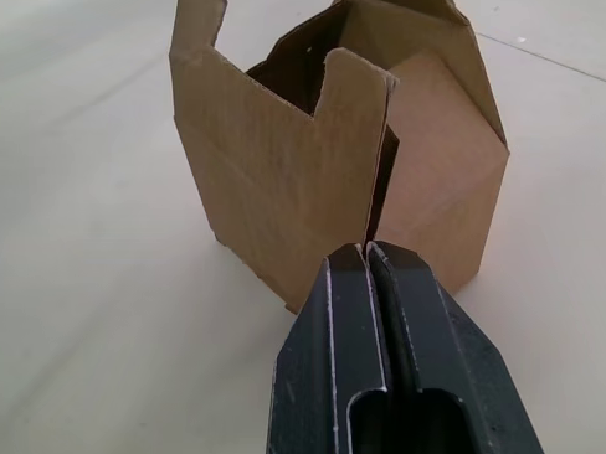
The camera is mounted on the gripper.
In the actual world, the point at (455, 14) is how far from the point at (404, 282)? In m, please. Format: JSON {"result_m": 0.097}
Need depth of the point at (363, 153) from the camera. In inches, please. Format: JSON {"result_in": 4.1}
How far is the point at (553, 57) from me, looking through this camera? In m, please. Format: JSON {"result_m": 0.277}
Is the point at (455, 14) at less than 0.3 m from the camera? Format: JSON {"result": true}
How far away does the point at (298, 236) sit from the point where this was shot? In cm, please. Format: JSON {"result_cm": 14.5}
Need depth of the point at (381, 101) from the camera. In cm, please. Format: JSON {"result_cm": 9.3}
